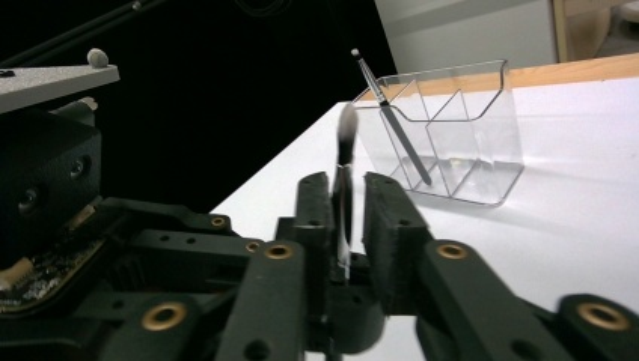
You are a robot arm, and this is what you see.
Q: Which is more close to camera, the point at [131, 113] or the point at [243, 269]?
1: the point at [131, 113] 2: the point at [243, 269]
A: 2: the point at [243, 269]
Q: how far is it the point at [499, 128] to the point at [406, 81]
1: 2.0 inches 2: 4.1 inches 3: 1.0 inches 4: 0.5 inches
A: 2: 4.1 inches
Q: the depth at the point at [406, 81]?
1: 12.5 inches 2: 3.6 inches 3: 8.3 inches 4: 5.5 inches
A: 1: 12.5 inches
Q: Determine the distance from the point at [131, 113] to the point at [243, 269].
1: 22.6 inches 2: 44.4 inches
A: 2: 44.4 inches
